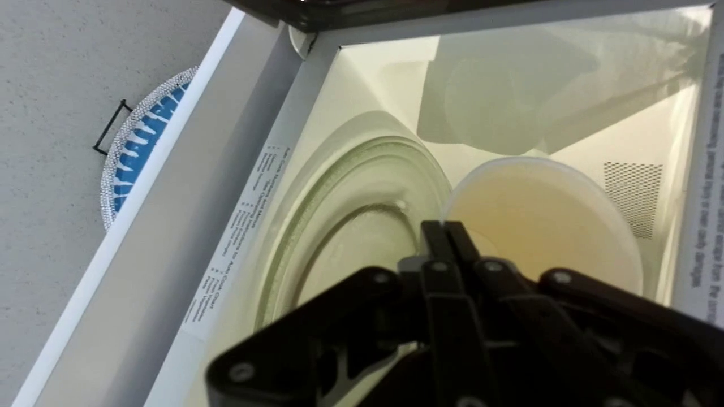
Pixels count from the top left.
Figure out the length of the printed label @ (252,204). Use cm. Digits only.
12.2
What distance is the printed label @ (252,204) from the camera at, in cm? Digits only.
25.3
